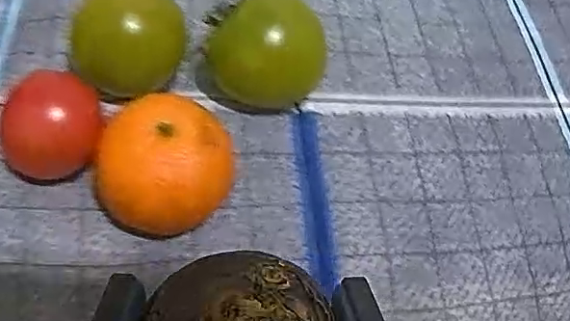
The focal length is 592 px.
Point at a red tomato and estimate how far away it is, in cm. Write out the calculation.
Position in the image: (51, 126)
Endpoints: (51, 71), (51, 183)
Apparent size = 183 - 71 = 112 px
Real size ≈ 3.1 cm
Distance = focal length × real size / apparent size = 592 × 3.1 / 112 = 16.4 cm
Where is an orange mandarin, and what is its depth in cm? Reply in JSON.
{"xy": [164, 162], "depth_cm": 14.5}
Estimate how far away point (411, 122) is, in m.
0.190
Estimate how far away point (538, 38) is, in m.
0.218
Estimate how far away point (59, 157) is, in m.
0.155
